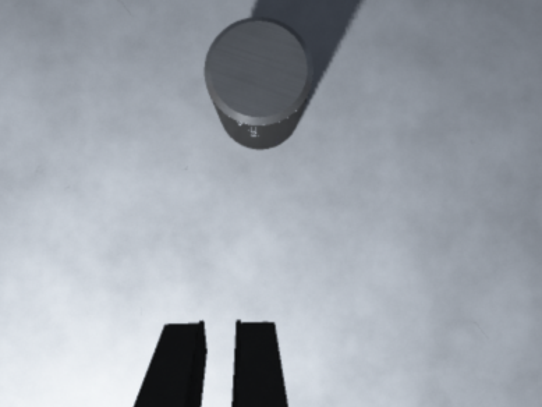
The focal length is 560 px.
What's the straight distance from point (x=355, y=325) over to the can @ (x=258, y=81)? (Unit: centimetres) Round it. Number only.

22

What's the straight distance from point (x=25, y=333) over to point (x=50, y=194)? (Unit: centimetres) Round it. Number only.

11

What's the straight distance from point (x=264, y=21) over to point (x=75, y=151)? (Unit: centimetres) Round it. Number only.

21

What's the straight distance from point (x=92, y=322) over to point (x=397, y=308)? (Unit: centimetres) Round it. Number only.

25

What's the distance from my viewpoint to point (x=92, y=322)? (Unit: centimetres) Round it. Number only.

45

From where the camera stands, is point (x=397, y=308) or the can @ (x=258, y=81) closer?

can @ (x=258, y=81)

